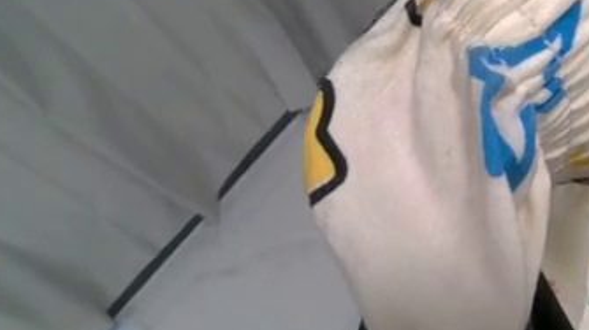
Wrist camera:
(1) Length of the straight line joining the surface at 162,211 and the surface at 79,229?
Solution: Roughly 0.19 m in a straight line.
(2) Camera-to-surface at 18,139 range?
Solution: I'd say 1.23 m.
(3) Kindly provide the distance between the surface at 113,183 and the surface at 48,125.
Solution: 0.20 m
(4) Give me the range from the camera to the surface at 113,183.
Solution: Estimated at 1.38 m.
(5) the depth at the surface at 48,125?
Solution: About 1.25 m from the camera.
